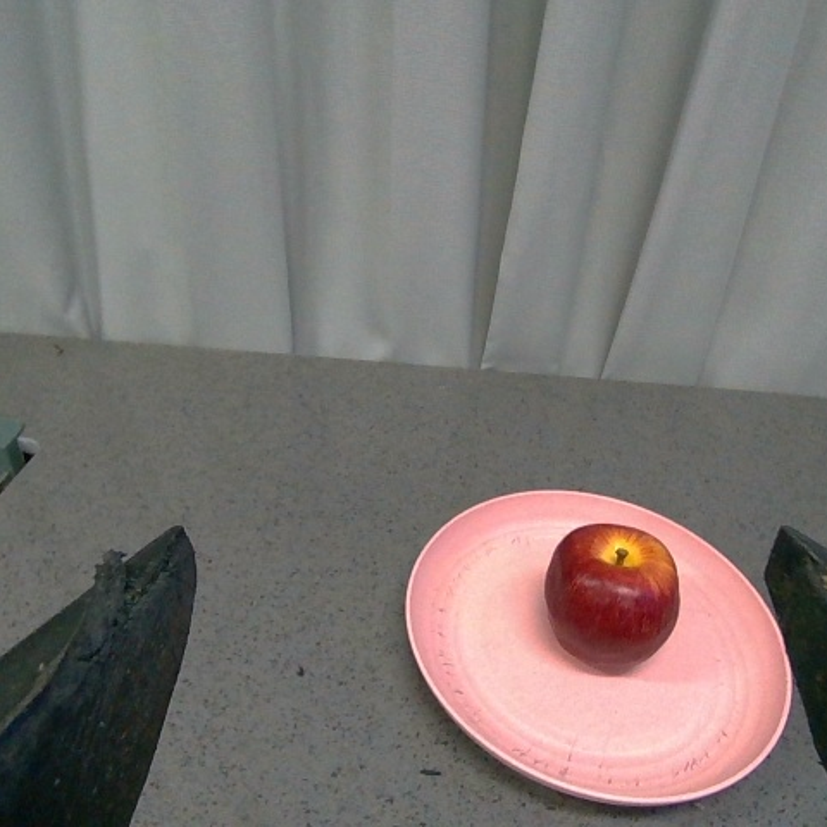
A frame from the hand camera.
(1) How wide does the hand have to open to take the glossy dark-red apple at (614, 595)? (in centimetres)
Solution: Somewhere near 7.4 cm.
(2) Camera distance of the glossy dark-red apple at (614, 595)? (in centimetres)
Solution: 37.6 cm.
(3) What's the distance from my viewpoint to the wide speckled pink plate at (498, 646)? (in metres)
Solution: Close to 0.423 m.
